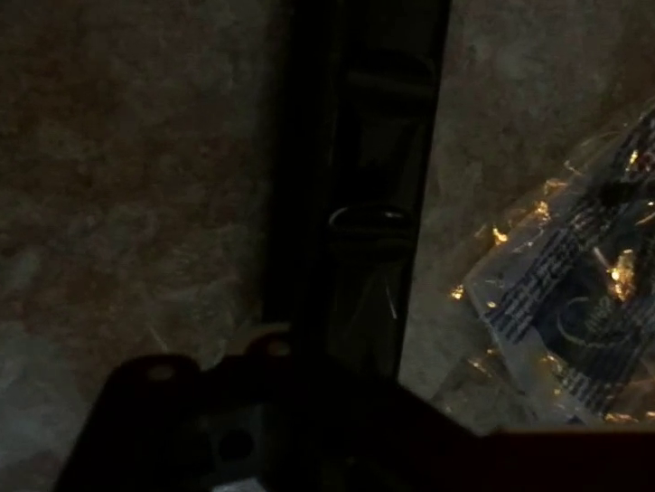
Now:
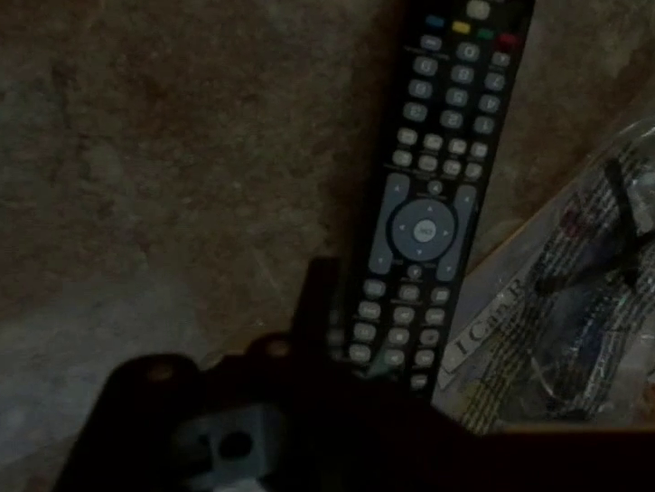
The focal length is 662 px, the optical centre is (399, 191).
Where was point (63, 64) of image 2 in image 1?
out of view
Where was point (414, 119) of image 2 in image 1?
moved
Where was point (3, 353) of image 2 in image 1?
[31, 164]
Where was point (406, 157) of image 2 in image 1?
moved
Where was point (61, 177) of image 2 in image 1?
out of view
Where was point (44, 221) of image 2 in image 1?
out of view
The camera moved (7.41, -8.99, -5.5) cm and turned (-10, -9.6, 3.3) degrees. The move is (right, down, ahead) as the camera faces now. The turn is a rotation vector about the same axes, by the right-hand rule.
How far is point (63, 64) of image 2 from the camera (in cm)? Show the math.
Match in image 1: out of view, so can't triangulate
Depth ≈ 21.4 cm
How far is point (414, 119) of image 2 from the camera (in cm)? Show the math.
Match in image 1: it moved, so can't triangulate
Depth ≈ 24.6 cm
